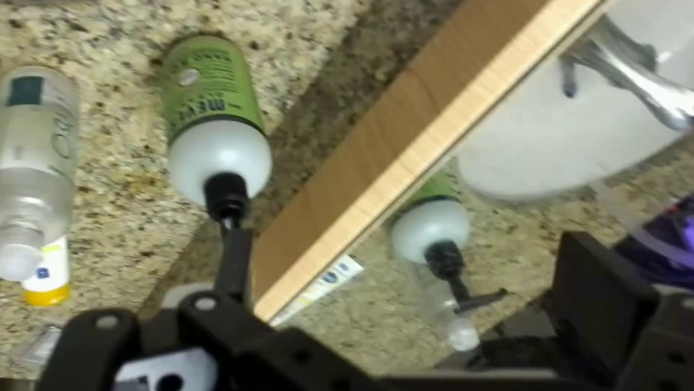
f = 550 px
(1) What distance is there between the spot at pixel (201, 258) and the green soap bottle at (213, 116) (m)? No need to be exact. Format: JSON
Solution: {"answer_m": 0.27}
(2) Guess how far the green soap bottle at (213, 116) is from the lens. Report lengths in m. No need to be exact. Format: JSON
Solution: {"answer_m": 0.34}
(3) What's the camera's distance to the spot at pixel (355, 104) (m)? No need to be exact. Format: JSON
Solution: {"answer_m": 0.41}
(4) Need to know the nearer one: the spot at pixel (201, 258) or the spot at pixel (104, 100). Format: JSON
Solution: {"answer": "spot at pixel (104, 100)"}
(5) Tell me the distance from the camera to the spot at pixel (50, 47). Report lengths in m. No need to be exact. Format: JSON
Solution: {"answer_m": 0.39}
(6) What distance separates the spot at pixel (348, 191) from the camera (m)? No need to be exact. Format: JSON
Solution: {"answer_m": 0.39}
(7) Figure out whether the spot at pixel (186, 21) or the spot at pixel (191, 369) is nearer the camera. Format: JSON
Solution: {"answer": "spot at pixel (191, 369)"}
